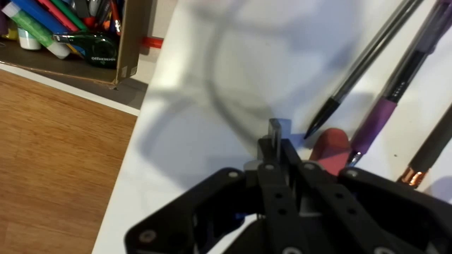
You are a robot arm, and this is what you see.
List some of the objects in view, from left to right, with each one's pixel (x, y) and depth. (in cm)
1. white bottle: [27, 41]; 35.4 cm
2. cardboard box: [42, 61]; 34.5 cm
3. green glue stick: [43, 35]; 34.5 cm
4. red pen: [53, 9]; 33.4 cm
5. green correction tape dispenser: [101, 50]; 36.5 cm
6. red pen: [115, 15]; 35.4 cm
7. red eraser: [332, 150]; 17.1 cm
8. black pen: [405, 9]; 15.6 cm
9. black pen: [426, 156]; 19.0 cm
10. purple pen: [438, 22]; 15.5 cm

